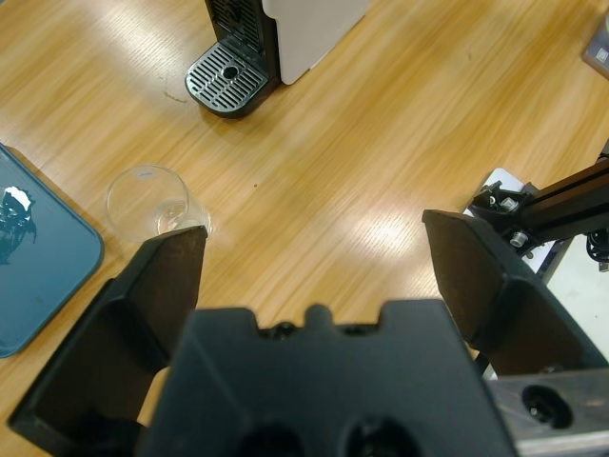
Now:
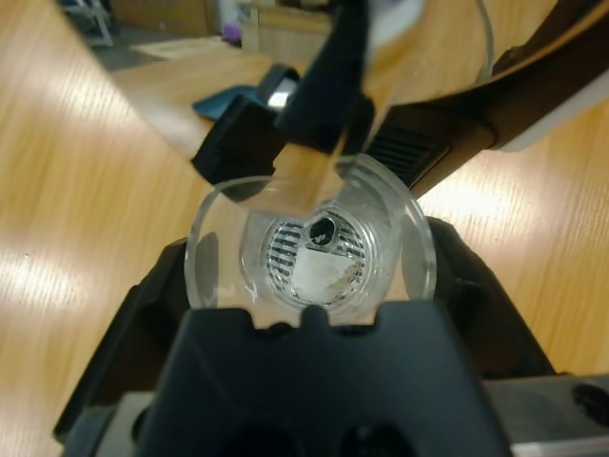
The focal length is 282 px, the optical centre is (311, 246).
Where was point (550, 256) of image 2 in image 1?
[331, 140]
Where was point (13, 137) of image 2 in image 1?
out of view
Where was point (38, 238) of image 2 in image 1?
[87, 33]
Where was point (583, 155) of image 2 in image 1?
[367, 105]
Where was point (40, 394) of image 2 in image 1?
[41, 104]
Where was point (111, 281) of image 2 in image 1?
[114, 66]
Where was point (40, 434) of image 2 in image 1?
[27, 124]
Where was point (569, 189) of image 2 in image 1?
[354, 116]
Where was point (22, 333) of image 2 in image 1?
[50, 72]
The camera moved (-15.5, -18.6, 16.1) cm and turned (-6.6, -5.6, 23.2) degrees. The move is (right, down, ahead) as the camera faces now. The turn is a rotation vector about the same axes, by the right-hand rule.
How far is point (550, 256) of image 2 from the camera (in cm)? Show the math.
Match in image 1: (331, 140)
Lens distortion: small
Without the rotation = (331, 140) rotated by (6.6, 5.6, -23.2) degrees = (307, 96)
Disparity in x = 307 − 550 = -243 px
Pixels from centre = 307 − 311 = -4 px
Depth = (focal length × move right − pixels from centre × move ahead) ÷ disparity = (282 × (-15.5) − (-4) × 16.1) ÷ (-243) = (-4371 − (-64.4)) ÷ (-243) = -4306.6 ÷ (-243) = 17.7 cm
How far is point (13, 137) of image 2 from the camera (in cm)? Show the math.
Match in image 1: out of view, so can't triangulate
Depth by eye ≈ 21.5 cm
